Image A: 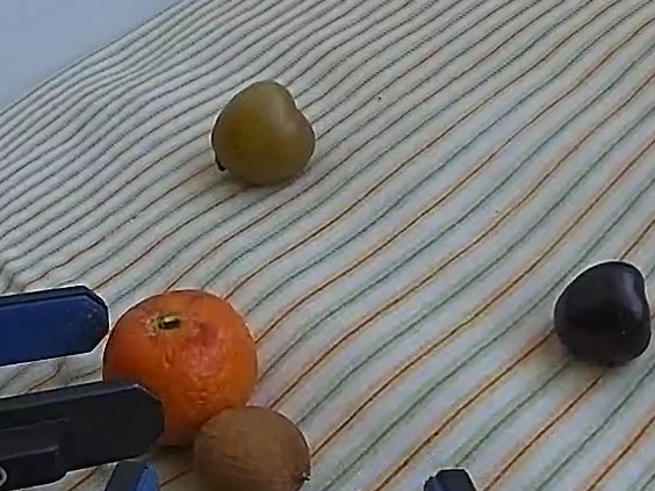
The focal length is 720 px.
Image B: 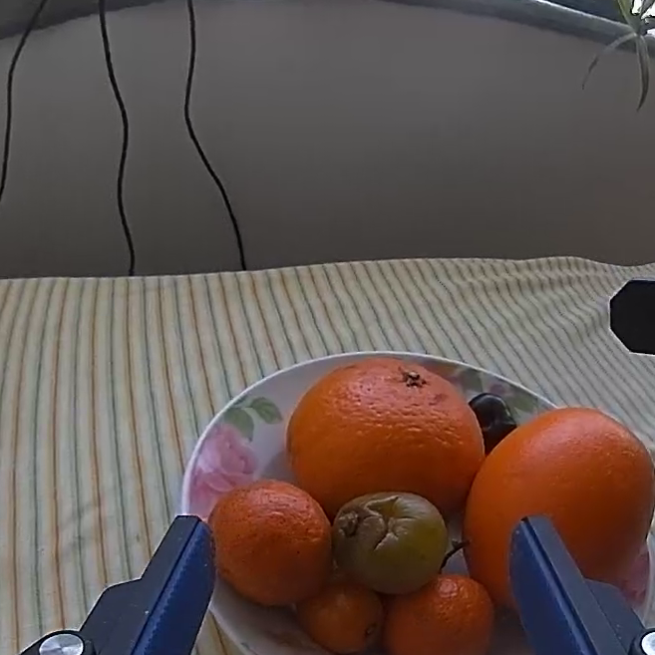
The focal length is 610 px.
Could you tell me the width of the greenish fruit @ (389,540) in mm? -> 36 mm
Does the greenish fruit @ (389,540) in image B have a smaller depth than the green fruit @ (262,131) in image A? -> yes
